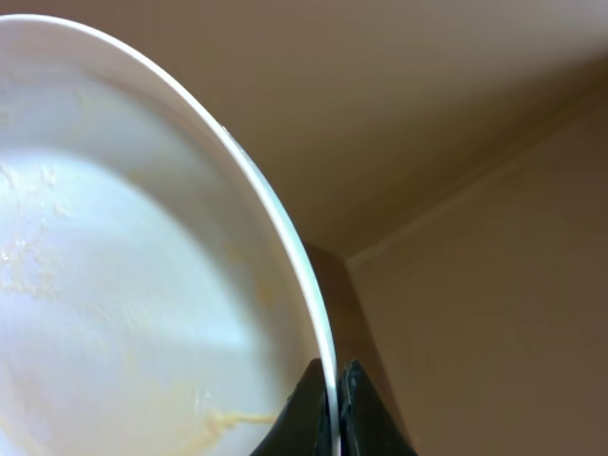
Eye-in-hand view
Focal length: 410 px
Operator: Tell me how far into the scene pixel <550, 386> sits, measured from the camera. No need to be exact. Spell it out.
Robot: sixty-three centimetres
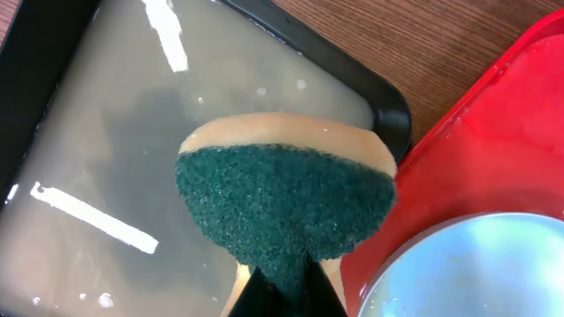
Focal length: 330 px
Operator: Tell me how far into the scene the green sponge located at <286, 198> sits, measured from the camera. No need to be exact. Spell it out.
Robot: eight centimetres
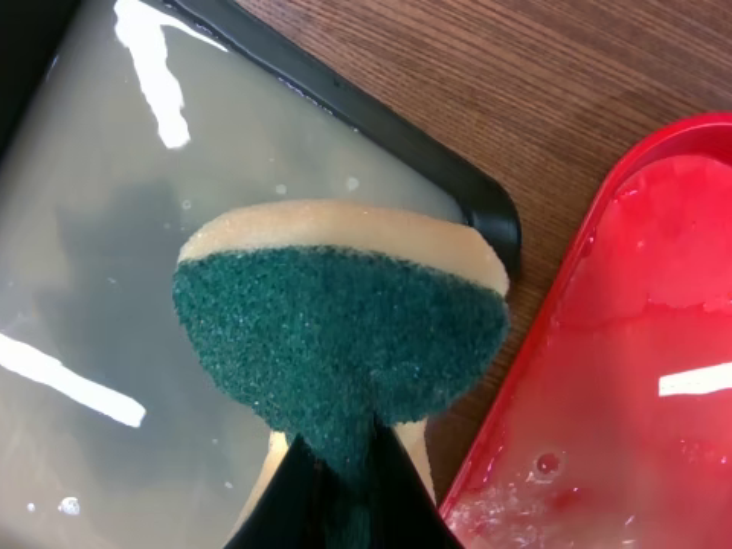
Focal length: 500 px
Operator: Tell me how far into the scene the green-and-tan sponge located at <342, 330> sits, measured from the camera. No need to be exact. Spell it out.
Robot: eight centimetres
